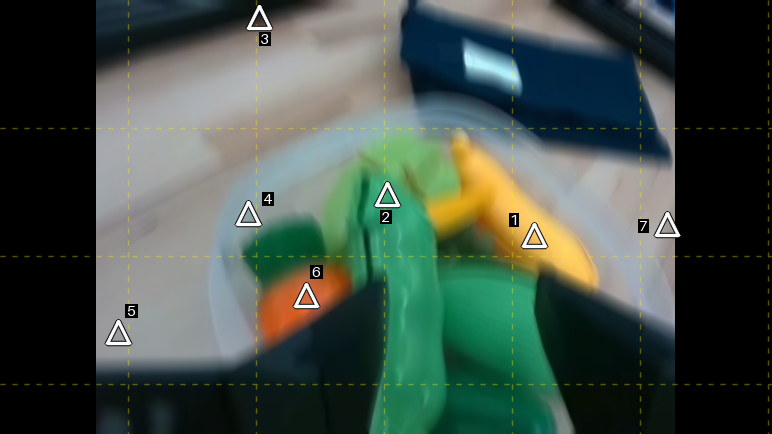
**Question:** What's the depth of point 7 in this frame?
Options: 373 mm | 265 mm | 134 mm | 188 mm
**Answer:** 265 mm

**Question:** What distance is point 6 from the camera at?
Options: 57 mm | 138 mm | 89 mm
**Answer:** 138 mm

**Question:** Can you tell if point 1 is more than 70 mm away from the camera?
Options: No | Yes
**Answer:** Yes

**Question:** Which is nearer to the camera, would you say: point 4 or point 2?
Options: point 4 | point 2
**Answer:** point 2

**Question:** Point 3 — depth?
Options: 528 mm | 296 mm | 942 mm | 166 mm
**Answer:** 296 mm

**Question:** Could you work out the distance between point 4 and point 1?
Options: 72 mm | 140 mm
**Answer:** 140 mm

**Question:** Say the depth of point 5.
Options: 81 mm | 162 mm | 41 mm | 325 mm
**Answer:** 162 mm

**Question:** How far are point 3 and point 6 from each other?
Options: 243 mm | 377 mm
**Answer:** 243 mm

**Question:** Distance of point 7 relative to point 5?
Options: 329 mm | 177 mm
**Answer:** 329 mm

